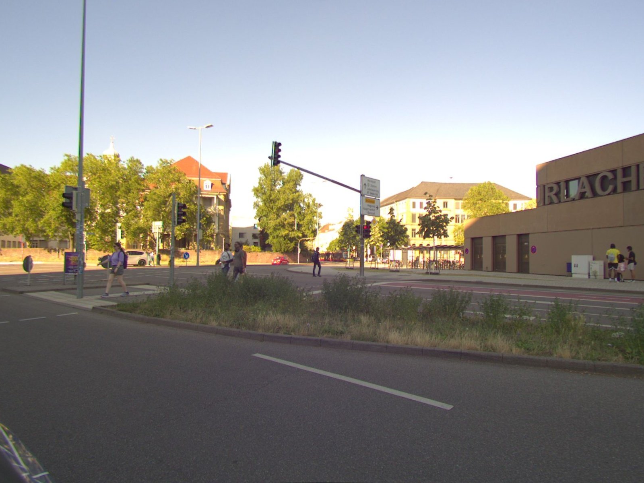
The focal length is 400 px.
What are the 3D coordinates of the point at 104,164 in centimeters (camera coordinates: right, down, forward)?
(-3911, -1353, 7273)

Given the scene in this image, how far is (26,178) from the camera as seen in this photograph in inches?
2725

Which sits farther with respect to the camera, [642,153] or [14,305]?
[642,153]

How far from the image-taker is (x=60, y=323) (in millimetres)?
8216

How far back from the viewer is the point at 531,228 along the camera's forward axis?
28.3 metres

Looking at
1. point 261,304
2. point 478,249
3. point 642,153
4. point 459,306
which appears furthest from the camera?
point 478,249

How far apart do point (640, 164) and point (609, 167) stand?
1606mm

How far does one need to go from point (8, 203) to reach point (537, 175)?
299ft

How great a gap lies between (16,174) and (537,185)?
3407 inches

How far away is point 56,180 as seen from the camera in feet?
226

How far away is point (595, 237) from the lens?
2333 cm

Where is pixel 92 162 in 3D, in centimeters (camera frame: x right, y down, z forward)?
(-4215, -1419, 7415)

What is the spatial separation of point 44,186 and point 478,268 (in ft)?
246

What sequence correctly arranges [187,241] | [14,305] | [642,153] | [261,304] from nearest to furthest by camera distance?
[261,304] → [14,305] → [642,153] → [187,241]

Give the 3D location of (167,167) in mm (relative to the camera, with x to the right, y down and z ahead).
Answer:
(-28706, -13398, 74891)

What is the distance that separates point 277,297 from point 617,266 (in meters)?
17.8

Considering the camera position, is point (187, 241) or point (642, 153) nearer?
point (642, 153)

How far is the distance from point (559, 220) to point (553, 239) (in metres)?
1.30

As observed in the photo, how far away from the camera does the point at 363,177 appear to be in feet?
79.9

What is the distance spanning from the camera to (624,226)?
21.6 m

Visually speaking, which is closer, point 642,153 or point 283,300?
point 283,300

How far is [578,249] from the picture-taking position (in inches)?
966

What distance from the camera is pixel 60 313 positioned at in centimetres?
964
